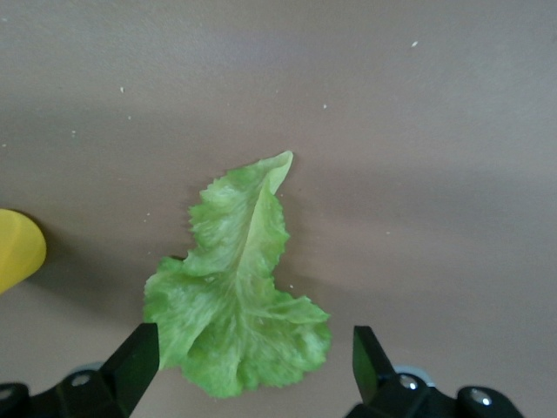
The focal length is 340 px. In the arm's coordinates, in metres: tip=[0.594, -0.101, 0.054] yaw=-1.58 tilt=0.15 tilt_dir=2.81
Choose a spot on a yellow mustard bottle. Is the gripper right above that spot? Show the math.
Yellow mustard bottle: pixel (22, 239)
Where the gripper would land: (264, 298)
Error right in the picture ≈ -0.145 m
Error up in the picture ≈ 0.034 m
Picture right, in the arm's axes = (cos(yaw), sin(yaw)) = (cos(-1.58), sin(-1.58)) = (-0.009, -1.000)
Picture up, in the arm's axes = (-sin(yaw), cos(yaw)) = (1.000, -0.009)
Move = error right * picture right + error up * picture up = -0.145 * (-0.009, -1.000) + 0.034 * (1.000, -0.009) = (0.035, 0.145) m
New position = tip + move = (0.594, -0.101) + (0.035, 0.145) = (0.629, 0.044) m
Length of the move = sqrt(0.035^2 + 0.145^2) = 0.149 m
Lined up (within 0.02 m)? 0.149 >= 0.02, so no
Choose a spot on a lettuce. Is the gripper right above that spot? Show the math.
Lettuce: pixel (237, 334)
Where the gripper would land: (264, 298)
Error right in the picture ≈ -0.020 m
Error up in the picture ≈ -0.035 m
Picture right, in the arm's axes = (cos(yaw), sin(yaw)) = (cos(-1.58), sin(-1.58)) = (-0.009, -1.000)
Picture up, in the arm's axes = (-sin(yaw), cos(yaw)) = (1.000, -0.009)
Move = error right * picture right + error up * picture up = -0.020 * (-0.009, -1.000) + (-0.035) * (1.000, -0.009) = (-0.035, 0.020) m
New position = tip + move = (0.594, -0.101) + (-0.035, 0.020) = (0.559, -0.081) m
Length of the move = sqrt((-0.035)^2 + 0.020^2) = 0.040 m
Lined up (within 0.02 m)? 0.040 >= 0.02, so no
